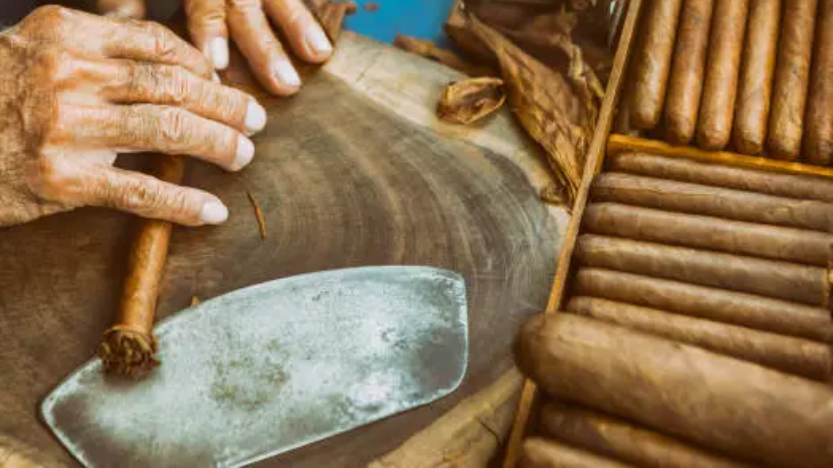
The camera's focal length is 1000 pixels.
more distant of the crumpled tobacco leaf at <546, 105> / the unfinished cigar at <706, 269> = The crumpled tobacco leaf
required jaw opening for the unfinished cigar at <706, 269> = 0.014 metres
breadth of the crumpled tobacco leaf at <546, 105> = 0.042 metres
